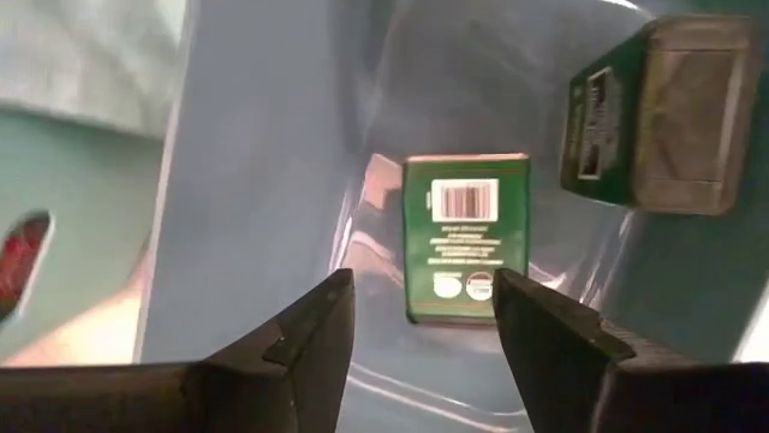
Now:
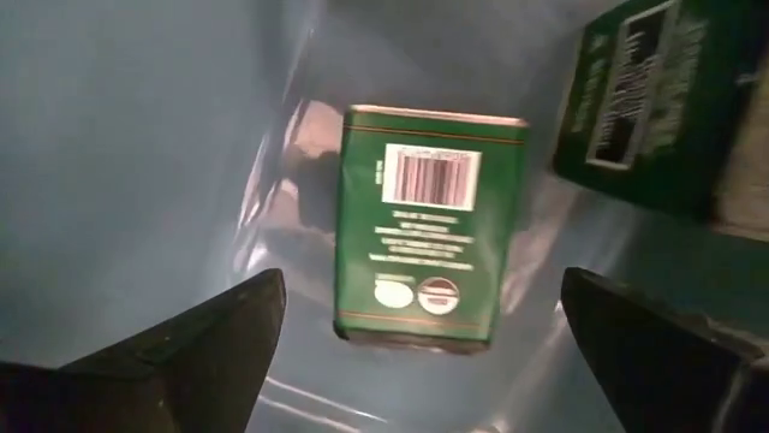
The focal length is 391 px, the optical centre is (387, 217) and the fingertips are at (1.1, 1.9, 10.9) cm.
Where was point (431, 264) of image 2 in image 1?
[473, 262]
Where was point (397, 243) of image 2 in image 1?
[447, 249]
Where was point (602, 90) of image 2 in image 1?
[582, 126]
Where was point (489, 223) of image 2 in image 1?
[510, 228]
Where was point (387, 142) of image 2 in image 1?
[432, 179]
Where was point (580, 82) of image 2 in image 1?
[571, 120]
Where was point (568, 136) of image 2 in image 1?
[568, 160]
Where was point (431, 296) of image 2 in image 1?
[475, 286]
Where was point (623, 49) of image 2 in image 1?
[590, 98]
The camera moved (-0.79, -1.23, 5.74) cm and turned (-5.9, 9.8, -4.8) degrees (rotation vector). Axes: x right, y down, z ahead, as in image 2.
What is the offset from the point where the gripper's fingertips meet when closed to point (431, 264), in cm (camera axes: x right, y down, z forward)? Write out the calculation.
Match in image 1: (473, 262)
Lens distortion: small
Corrected for the turn = (473, 262) rotated by (5.9, -9.8, 4.8) degrees = (402, 225)
Parallax in y = 225 - 264 = -39 px
Pixels from centre = 225 - 217 = 8 px
Depth = (focal length * move down - pixels from centre * move ahead) / parallax = (391 * (-1.23) - 8 * 5.74) / (-39) = (-480.93 - 45.92) / (-39) = -526.85 / (-39) = 13.5 cm
Right of the camera = (x - centre x) * depth / focal length = (431 - 387) * 13.5 / 391 = 1.5 cm
Down from the camera = (y - centre y) * depth / focal length = (264 - 217) * 13.5 / 391 = 1.6 cm
Offset = (right, down, depth) - fingertips = (1.5, 1.6, 13.5) - (1.1, 1.9, 10.9) = (0.4, -0.3, 2.6) cm
Would closing now pinch that exact spot? no
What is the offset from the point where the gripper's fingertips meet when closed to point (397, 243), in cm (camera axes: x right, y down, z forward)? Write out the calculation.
Match in image 1: (447, 249)
Lens distortion: small
Corrected for the turn = (447, 249) rotated by (5.9, -9.8, 4.8) degrees = (378, 211)
Parallax in y = 211 - 243 = -32 px
Pixels from centre = 211 - 217 = -6 px
Depth = (focal length * move down - pixels from centre * move ahead) / parallax = (391 * (-1.23) - (-6) * 5.74) / (-32) = (-480.93 - (-34.44)) / (-32) = -446.49 / (-32) = 14.0 cm
Right of the camera = (x - centre x) * depth / focal length = (397 - 387) * 14.0 / 391 = 0.4 cm
Down from the camera = (y - centre y) * depth / focal length = (243 - 217) * 14.0 / 391 = 0.9 cm
Offset = (right, down, depth) - fingertips = (0.4, 0.9, 14.0) - (1.1, 1.9, 10.9) = (-0.7, -1.0, 3.1) cm
Would closing now pinch that exact spot? no
